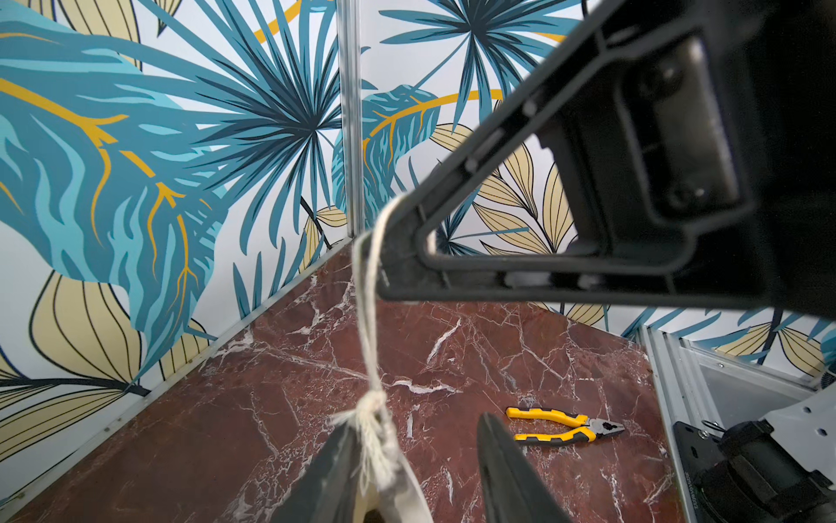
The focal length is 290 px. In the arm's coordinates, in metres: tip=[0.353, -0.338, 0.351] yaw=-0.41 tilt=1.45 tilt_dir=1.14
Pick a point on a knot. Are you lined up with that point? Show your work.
Knot: at (373, 405)
Spot straight below the gripper: (418, 426)
Offset right in the image ≈ -0.015 m
Offset up in the image ≈ 0.005 m
Image right, in the arm's axes = (cos(yaw), sin(yaw)) = (cos(-0.41), sin(-0.41)) = (0.917, -0.399)
Image up, in the arm's axes = (-sin(yaw), cos(yaw)) = (0.399, 0.917)
Move = offset right * image right + offset up * image up = -0.015 * (0.917, -0.399) + 0.005 * (0.399, 0.917) = (-0.012, 0.011) m
New position = tip + move = (0.353, -0.338) + (-0.012, 0.011) = (0.341, -0.327) m
Distance to move = sqrt((-0.012)^2 + 0.011^2) = 0.016 m
Lined up (within 0.02 m)? 0.016 < 0.02, so yes
